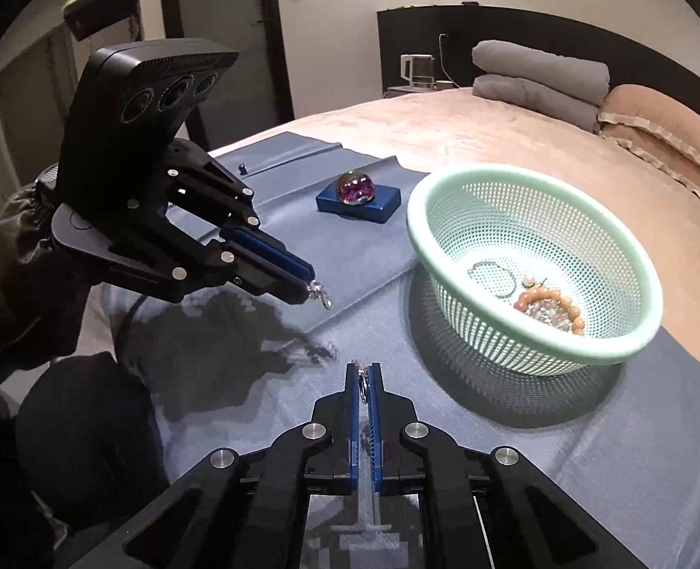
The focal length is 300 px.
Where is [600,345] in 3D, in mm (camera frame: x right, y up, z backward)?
(121, -27, -101)

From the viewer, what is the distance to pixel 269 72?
1416mm

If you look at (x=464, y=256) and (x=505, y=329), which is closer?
(x=505, y=329)

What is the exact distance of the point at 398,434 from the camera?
79 millimetres

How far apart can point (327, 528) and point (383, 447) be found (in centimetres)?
10.1

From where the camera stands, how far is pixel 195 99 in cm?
12.1

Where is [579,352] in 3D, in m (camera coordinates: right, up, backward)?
(0.105, -0.030, -0.103)

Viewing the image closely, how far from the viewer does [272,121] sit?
1636 mm

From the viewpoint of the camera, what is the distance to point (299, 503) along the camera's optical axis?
0.05m

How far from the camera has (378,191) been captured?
32.2 cm

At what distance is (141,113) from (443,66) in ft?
6.58

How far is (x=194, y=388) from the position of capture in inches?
7.52

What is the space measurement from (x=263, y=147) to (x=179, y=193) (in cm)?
50.3

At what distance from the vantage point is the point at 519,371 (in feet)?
0.54

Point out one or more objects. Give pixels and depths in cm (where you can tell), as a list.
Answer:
- glass ball (355, 186)
- small sparkly earring (320, 291): 17.0 cm
- mint green mesh basket (645, 287)
- beaded bracelet (549, 306)

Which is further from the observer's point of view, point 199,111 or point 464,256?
point 199,111

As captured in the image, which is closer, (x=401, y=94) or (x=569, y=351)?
(x=569, y=351)

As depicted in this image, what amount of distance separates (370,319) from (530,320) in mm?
126
